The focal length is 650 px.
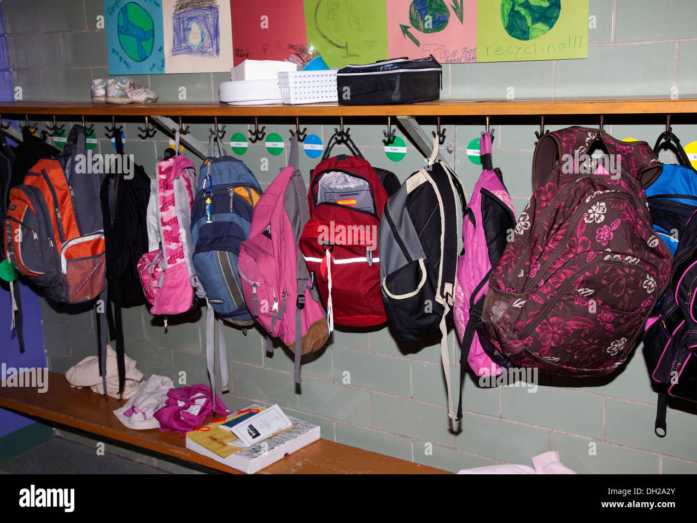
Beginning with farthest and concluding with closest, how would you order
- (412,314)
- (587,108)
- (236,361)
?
1. (236,361)
2. (412,314)
3. (587,108)

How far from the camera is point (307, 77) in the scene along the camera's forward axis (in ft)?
6.75

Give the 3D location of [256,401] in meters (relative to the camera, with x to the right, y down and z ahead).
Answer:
(-0.39, 0.60, 2.75)

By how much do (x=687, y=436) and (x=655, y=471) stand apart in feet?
0.51

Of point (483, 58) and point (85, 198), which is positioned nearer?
point (483, 58)

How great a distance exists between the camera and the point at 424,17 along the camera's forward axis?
2042 mm

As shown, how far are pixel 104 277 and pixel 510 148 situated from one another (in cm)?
172

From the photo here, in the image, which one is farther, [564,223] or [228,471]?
[228,471]

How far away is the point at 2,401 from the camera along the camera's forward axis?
300 centimetres

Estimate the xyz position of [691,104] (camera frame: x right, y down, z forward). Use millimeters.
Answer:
(798, -364, 1506)

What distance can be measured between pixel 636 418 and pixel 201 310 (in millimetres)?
1736

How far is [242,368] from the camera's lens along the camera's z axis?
9.07 feet

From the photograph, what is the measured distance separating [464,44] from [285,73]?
57cm

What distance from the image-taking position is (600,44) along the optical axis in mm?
1823

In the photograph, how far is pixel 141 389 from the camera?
285cm

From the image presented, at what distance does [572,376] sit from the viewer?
194 cm

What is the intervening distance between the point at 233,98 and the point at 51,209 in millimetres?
968

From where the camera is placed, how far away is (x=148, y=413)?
8.85ft

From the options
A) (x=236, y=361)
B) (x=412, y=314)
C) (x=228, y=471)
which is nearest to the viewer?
(x=412, y=314)

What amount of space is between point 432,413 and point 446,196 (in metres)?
0.83

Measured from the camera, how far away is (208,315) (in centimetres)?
249

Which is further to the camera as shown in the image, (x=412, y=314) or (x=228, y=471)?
(x=228, y=471)

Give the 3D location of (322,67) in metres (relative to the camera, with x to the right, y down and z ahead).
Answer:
(-0.09, -0.63, 2.10)
